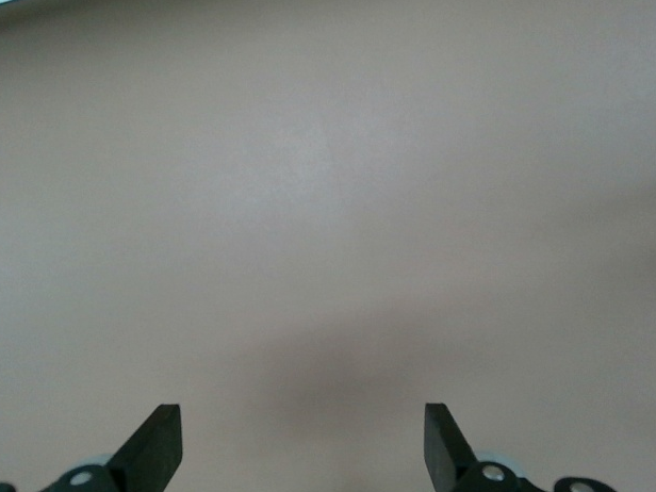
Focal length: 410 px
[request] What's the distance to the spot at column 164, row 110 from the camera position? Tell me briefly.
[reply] Roughly 57.1 cm.
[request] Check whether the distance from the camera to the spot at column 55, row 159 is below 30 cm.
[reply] no
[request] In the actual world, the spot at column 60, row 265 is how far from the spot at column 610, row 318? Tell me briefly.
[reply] roughly 78.5 cm
